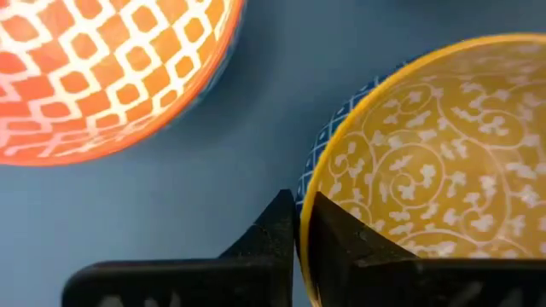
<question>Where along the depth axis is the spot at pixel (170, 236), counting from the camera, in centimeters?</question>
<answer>The depth is 14.7cm.</answer>
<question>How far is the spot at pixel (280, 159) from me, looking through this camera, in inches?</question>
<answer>About 5.5in from the camera.</answer>
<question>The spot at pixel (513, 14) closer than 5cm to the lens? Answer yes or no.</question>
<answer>no</answer>
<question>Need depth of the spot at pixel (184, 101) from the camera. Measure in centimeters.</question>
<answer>8.1cm.</answer>
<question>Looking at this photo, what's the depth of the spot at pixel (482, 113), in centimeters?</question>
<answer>The spot at pixel (482, 113) sits about 11.5cm away.</answer>
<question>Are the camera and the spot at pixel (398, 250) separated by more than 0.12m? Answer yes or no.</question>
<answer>no</answer>
